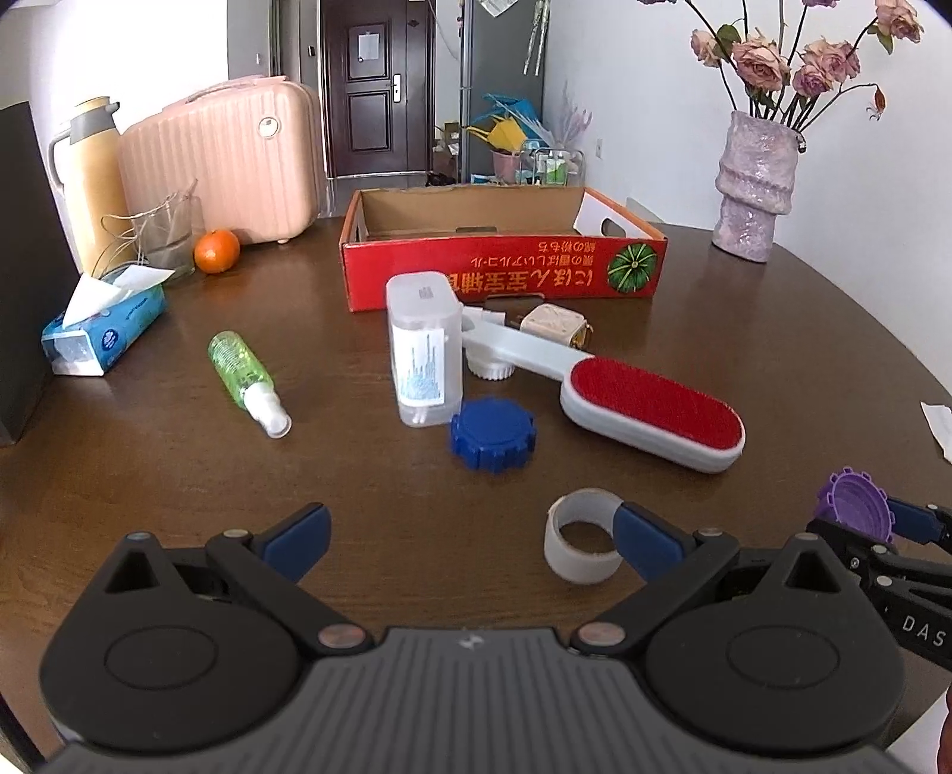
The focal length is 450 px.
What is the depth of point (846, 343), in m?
0.423
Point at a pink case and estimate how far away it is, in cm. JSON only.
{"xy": [238, 158], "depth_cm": 47.5}
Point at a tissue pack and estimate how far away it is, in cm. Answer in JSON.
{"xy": [102, 325], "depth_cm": 32.4}
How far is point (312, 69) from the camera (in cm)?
333.0
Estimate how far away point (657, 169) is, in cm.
128.0
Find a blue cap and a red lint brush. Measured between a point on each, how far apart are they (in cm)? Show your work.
Blue cap: at (492, 433), depth ≈ 27.0 cm
Red lint brush: at (652, 412), depth ≈ 26.9 cm
Gap across the image ≈ 10.3 cm
Depth gap = 27.0 − 26.9 = 0.1 cm
Distance = √(gap across the image² + depth gap²) = √(10.3² + 0.1²) = 10.3 cm
